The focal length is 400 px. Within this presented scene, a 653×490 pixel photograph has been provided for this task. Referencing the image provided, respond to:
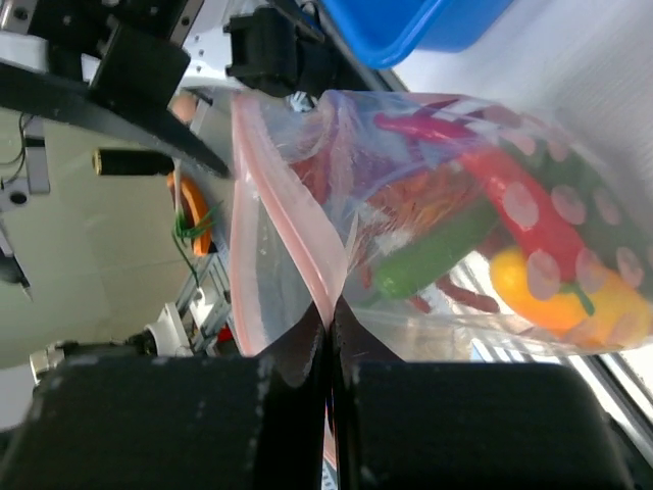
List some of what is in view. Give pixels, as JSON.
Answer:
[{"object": "pink zipper", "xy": [250, 265]}, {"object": "food", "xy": [480, 235]}]

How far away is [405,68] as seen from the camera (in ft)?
1.540

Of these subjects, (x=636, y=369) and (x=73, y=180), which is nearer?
(x=636, y=369)

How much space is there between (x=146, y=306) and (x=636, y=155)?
190.5 cm

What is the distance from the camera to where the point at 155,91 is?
260 mm

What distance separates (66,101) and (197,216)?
2.089ft

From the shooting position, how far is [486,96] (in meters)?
0.402

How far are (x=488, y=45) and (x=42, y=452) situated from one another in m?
0.460

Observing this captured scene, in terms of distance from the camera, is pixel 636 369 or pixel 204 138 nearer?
pixel 636 369

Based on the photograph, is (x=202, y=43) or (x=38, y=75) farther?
(x=202, y=43)

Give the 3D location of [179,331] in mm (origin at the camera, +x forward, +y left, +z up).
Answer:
(995, 381, -208)

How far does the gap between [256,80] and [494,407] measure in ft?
1.619

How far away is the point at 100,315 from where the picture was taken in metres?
1.744

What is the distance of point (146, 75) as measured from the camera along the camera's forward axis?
0.251m

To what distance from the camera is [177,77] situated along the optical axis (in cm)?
26.3

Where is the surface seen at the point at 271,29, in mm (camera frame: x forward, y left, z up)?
(456, 68, 252)

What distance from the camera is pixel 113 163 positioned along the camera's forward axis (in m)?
0.894

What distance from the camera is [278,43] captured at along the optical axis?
1.509ft
